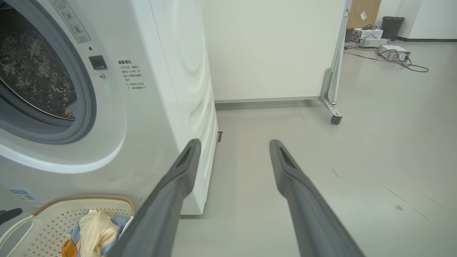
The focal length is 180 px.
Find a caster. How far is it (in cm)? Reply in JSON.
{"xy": [335, 120], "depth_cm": 83.5}
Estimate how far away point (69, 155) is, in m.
0.40
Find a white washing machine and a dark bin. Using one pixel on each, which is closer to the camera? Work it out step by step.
White washing machine: pixel (107, 100), depth ≈ 30.9 cm
Dark bin: pixel (392, 22), depth ≈ 215.9 cm
Depths: 30.9 < 215.9
Closer to the camera: white washing machine
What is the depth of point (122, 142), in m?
0.34
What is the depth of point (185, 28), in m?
0.41
